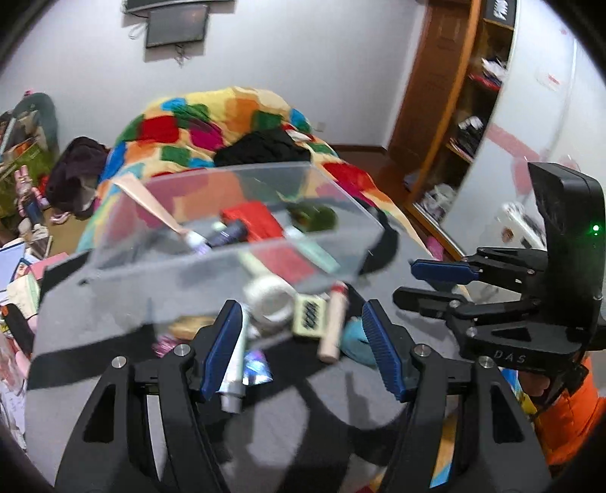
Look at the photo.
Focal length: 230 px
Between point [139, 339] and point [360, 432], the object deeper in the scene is point [139, 339].
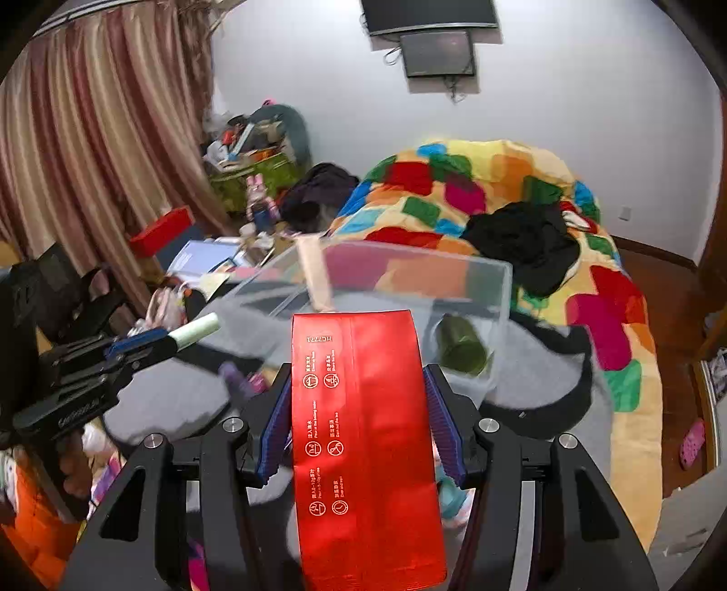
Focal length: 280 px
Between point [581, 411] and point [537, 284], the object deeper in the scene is point [537, 284].
